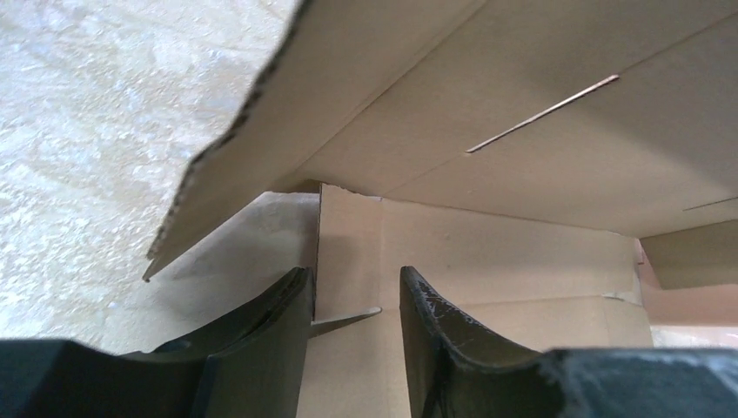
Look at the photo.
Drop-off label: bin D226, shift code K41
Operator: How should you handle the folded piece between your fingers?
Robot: Pinch the upright flap gently and move it slowly so the thin cardboard doesn't crush or tear.
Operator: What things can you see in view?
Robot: I can see a folded brown cardboard box, a pale mottled surface beneath it, and the two dark fingers of my gripper.
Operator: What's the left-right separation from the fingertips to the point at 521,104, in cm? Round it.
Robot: Right 5 cm
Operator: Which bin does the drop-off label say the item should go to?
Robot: Bin D226
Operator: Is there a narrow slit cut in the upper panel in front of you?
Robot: Yes, there is.
